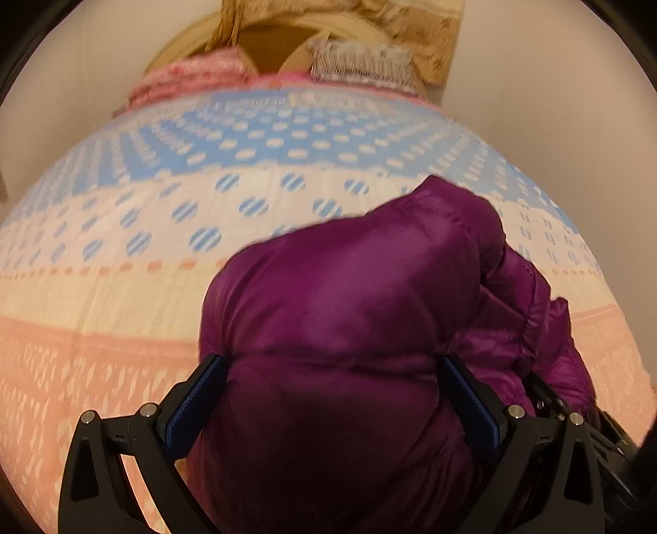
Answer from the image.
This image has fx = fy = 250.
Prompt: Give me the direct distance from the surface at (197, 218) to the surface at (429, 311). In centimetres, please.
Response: 21.5 cm

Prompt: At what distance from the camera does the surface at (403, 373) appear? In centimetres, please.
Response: 9.1 cm

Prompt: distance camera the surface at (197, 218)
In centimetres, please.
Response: 21.0 cm

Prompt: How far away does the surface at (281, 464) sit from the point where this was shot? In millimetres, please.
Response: 72 mm

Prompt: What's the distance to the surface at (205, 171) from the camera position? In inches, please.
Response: 10.6 in

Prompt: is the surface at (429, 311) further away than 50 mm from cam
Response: yes

